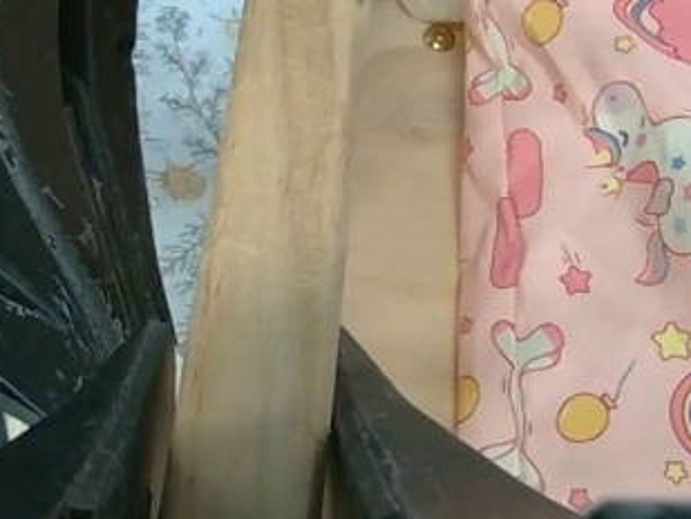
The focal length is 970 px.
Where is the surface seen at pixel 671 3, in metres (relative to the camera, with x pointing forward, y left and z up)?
(0.322, -0.105, 0.083)

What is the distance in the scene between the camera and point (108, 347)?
0.568ft

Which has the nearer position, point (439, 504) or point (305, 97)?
point (439, 504)

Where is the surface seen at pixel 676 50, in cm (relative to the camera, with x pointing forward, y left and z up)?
(31.9, -10.5, 6.7)

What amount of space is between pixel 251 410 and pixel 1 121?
0.227ft

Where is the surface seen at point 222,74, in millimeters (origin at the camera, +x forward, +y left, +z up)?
(475, 62, 92)

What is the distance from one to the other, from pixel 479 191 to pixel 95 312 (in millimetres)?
180

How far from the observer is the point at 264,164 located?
0.124 m

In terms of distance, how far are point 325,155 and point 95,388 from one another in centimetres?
4.1

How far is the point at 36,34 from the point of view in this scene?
0.150 m

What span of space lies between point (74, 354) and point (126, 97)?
4.9 cm

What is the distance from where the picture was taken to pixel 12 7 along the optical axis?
0.143 metres

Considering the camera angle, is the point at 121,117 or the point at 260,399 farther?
the point at 121,117

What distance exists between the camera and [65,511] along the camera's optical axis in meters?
0.076

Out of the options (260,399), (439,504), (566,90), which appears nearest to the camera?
(439,504)

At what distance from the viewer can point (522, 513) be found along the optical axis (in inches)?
3.10

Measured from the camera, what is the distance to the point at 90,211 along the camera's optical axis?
167 millimetres

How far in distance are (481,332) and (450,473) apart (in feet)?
0.739

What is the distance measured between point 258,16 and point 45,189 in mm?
50

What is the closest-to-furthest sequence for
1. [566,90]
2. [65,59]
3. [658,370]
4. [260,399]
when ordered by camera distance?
[260,399] < [65,59] < [658,370] < [566,90]

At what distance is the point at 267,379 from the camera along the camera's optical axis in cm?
11.3

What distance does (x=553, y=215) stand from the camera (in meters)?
0.314

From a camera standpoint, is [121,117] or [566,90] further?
[566,90]
